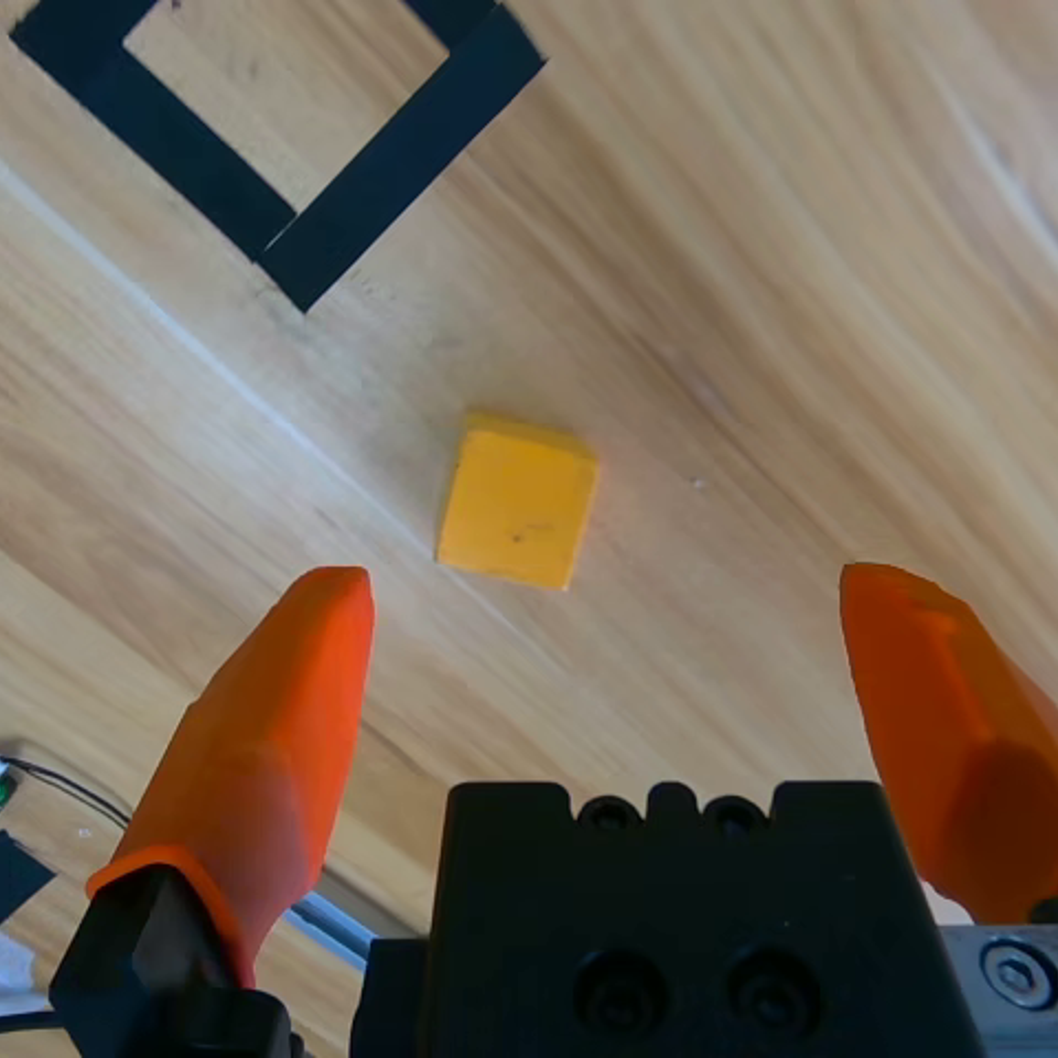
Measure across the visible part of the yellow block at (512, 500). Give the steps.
Physical size ≈ 3.9 cm
Endpoints: (451, 486), (586, 518)
Size in pixels = sqrt((586 - 451)^2 + (518 - 486)^2) = 139 px
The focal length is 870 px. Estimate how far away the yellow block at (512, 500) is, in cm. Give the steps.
Depth = focal length * physical size / size in pixels = 870 * 3.9 / 139 = 24.4 cm
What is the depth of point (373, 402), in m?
0.269
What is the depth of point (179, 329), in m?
0.255
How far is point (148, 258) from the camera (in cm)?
24.9
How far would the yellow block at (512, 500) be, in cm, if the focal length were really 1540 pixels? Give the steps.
Depth = focal length * physical size / size in pixels = 1540 * 3.9 / 139 = 43.2 cm
